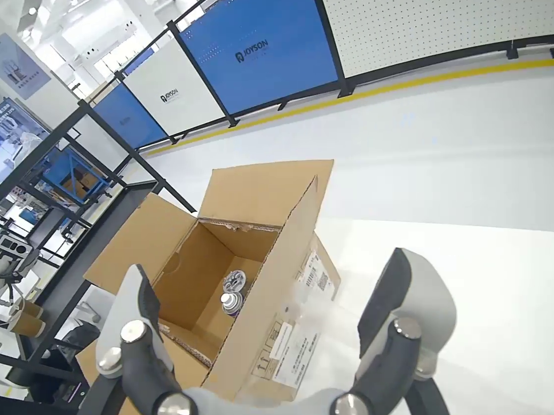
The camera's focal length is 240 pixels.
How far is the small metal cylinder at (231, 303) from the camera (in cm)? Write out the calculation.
Physical span ≈ 4.2 cm
Edge pixels: (231, 292), (231, 316)
Span in the image = 316 - 292 = 24 px
Depth = focal length × physical span / span in the image = 240 × 4.2 / 24 = 42.0 cm
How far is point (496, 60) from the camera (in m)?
1.44
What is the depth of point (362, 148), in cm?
157.7
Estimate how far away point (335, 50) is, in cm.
179.3
